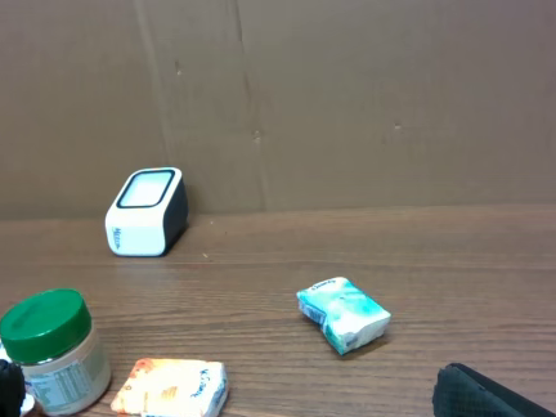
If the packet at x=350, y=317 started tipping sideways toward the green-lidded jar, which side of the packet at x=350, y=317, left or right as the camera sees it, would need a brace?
Left.

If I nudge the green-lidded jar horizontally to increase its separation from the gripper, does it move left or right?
Left.

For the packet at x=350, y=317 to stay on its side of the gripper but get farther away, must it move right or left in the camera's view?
Right.

